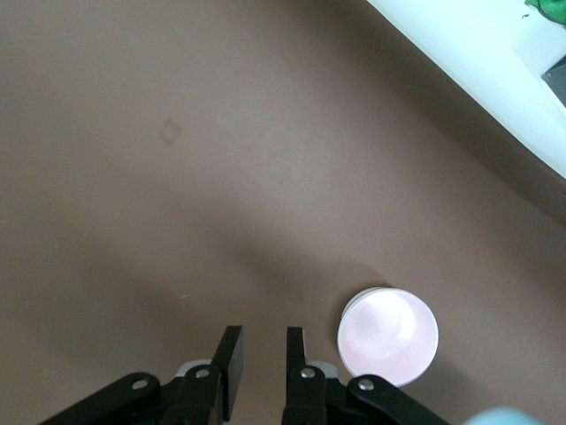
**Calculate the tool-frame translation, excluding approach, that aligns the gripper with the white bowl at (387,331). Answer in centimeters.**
14.2 centimeters to the right, 11.1 centimeters down

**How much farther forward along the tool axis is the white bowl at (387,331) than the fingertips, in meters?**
0.271 meters

